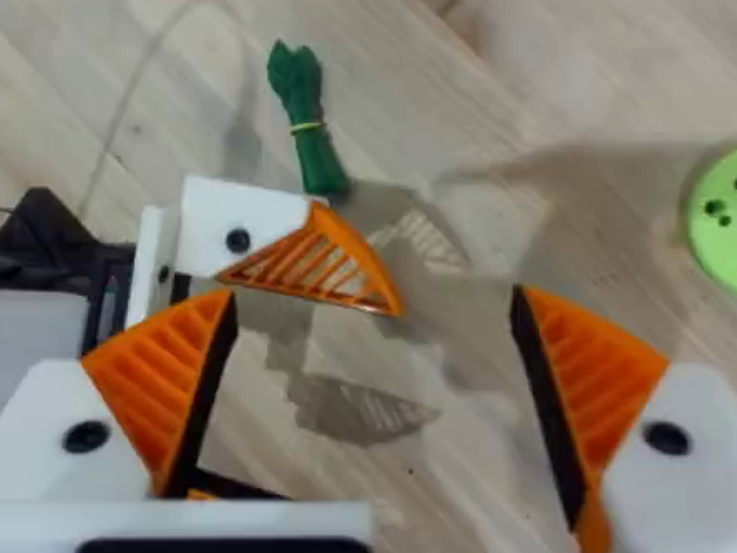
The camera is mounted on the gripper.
The surface at (610, 495) sits 0.098 meters from the camera.
The camera's distance to the surface at (598, 78) comes out to 0.357 meters.
The picture puts the surface at (156, 288) at a depth of 0.238 meters.
The actual distance between the surface at (651, 27) and the surface at (156, 288) is close to 0.305 meters.
In the depth comparison of the surface at (19, 347) and the surface at (400, 326), the closer one is the surface at (19, 347).
A straight line from the surface at (610, 495) to the surface at (598, 78) would be 0.315 meters long.
